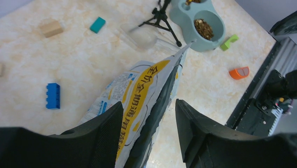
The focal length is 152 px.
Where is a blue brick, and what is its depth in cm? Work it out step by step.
Pixel: (53, 95)
Endpoints: (53, 83), (53, 109)
Size in the image = 109 - 83 = 26 px
Actual size ~ 6.5 cm
Depth = focal length * actual size / size in the image = 152 * 6.5 / 26 = 38.0 cm
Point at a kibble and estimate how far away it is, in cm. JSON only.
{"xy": [204, 28], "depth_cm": 55.9}
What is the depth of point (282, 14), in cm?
65.0
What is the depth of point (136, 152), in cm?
14.9
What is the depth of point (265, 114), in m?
0.549
